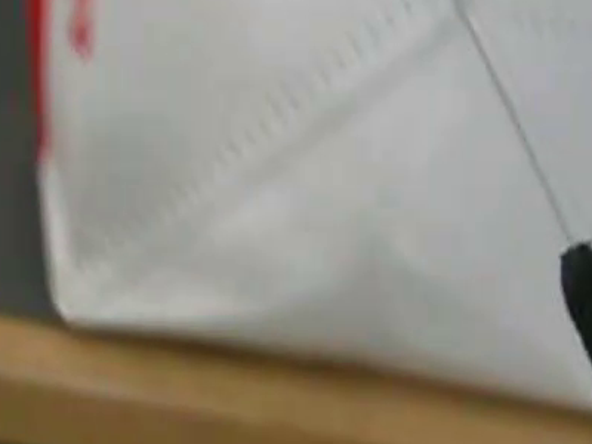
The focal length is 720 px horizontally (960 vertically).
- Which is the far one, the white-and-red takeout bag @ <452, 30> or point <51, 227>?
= point <51, 227>
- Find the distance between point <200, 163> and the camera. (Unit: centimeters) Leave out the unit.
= 21.5
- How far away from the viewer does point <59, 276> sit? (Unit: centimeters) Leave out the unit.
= 23.4
